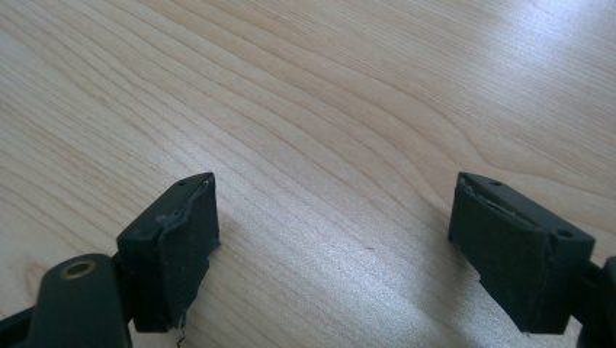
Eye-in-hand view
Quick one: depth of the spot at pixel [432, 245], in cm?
10.2 cm.
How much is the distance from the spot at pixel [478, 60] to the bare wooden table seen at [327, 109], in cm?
7.6 cm.
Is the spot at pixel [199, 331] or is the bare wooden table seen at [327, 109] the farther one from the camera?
The bare wooden table seen at [327, 109].
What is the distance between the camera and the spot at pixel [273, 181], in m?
0.113 m.
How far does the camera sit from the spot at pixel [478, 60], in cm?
14.3 cm.
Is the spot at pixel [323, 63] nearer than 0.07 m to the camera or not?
No.
